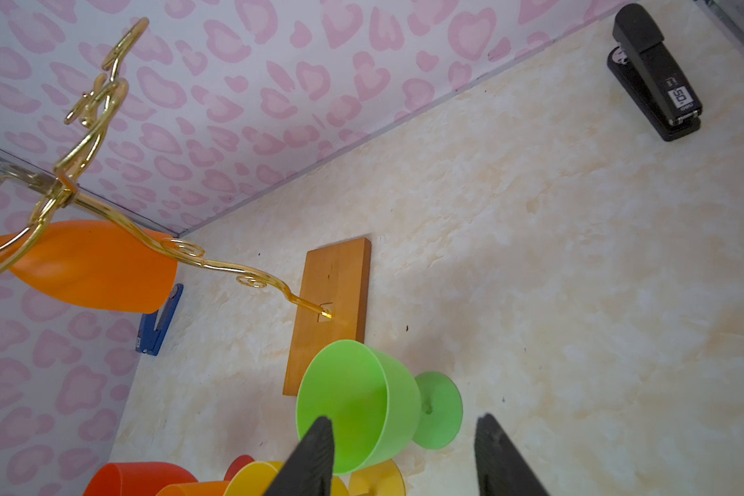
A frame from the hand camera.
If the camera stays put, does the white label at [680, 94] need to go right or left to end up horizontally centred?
left
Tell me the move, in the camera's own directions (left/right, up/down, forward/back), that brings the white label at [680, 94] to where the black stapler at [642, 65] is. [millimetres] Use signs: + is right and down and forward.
(-19, -42, +25)
